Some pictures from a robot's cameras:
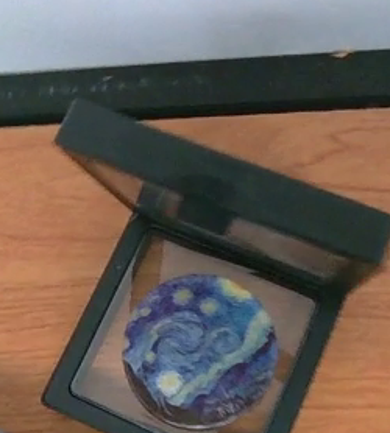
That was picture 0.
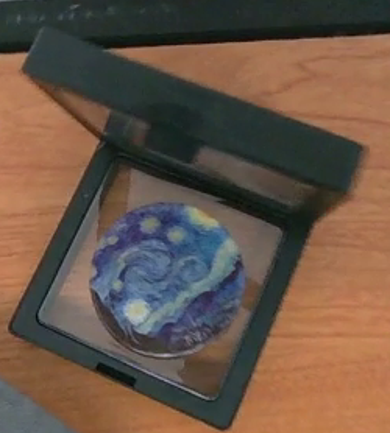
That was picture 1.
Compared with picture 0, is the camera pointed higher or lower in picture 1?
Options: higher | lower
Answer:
lower
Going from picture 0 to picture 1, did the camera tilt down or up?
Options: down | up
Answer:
down
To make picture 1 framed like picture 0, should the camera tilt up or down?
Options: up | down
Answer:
up
